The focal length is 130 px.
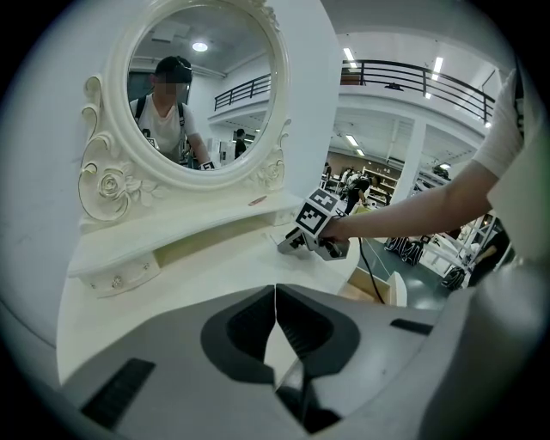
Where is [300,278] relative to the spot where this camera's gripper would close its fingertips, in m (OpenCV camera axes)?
(0.058, 0.086, 0.185)

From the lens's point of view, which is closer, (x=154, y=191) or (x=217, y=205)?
(x=154, y=191)

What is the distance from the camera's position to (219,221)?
0.986 ft

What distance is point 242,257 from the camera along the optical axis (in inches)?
12.94

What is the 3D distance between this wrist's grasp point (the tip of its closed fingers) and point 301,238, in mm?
211

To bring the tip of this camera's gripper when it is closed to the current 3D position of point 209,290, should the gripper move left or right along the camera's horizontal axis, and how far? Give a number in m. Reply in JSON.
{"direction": "left", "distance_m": 0.136}

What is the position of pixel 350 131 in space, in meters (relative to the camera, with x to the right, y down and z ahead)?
(2.536, -2.916, 3.411)

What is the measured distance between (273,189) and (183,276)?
45.8 centimetres

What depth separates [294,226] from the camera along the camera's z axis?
0.520 m

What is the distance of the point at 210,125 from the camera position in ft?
13.055

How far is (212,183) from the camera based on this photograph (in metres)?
0.343

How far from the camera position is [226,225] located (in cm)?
44.6

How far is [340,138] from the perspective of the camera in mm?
3831

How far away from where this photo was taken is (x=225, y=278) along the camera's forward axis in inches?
10.27

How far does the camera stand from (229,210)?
1.154 feet

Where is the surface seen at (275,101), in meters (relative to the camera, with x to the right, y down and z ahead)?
(0.009, -0.445, 0.386)

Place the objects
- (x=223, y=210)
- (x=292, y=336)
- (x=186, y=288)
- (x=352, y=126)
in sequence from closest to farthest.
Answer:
1. (x=292, y=336)
2. (x=186, y=288)
3. (x=223, y=210)
4. (x=352, y=126)

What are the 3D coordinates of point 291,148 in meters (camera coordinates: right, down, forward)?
(0.087, -0.335, 0.552)

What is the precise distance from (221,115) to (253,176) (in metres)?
5.139

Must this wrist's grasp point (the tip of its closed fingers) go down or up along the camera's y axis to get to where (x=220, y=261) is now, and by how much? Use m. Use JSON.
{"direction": "down", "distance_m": 0.049}

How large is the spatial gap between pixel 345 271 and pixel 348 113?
370.8 cm

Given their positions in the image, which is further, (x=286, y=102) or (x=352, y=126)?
(x=352, y=126)

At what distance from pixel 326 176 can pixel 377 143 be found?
2224 mm

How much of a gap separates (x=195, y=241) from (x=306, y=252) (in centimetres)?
33.3

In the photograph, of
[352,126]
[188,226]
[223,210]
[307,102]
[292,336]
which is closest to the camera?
[292,336]

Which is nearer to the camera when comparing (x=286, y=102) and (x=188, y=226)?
(x=188, y=226)

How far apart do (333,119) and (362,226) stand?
97.4 cm
